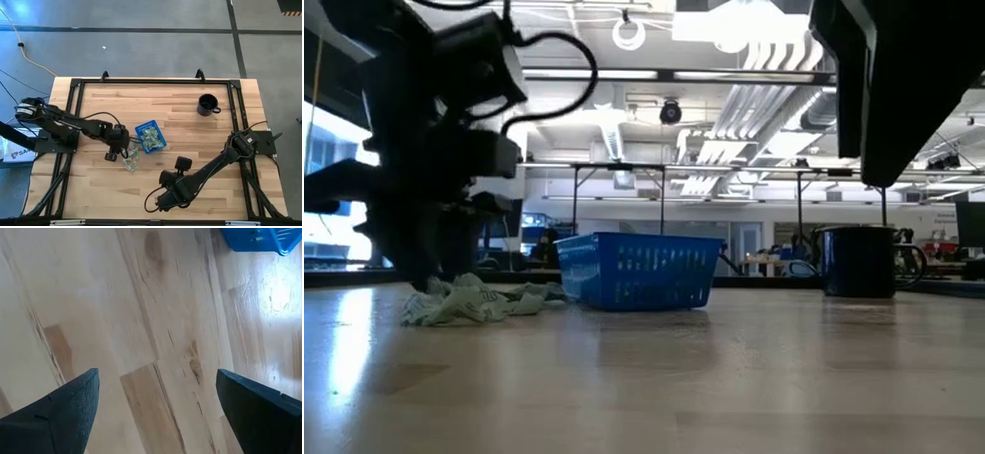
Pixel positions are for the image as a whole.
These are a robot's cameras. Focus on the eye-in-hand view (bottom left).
If I want the jaws centered on the blue bin @ (261, 239) vertically in the wrist view, how far up or down do I go?
A. down 3.0 in
B. up 3.0 in
B
left or right for the blue bin @ (261, 239)
A. right
B. left
A
Teleop check — nudging the hand 3 in forward, would it still be short of the blue bin @ (261, 239)?
A. No
B. Yes
B
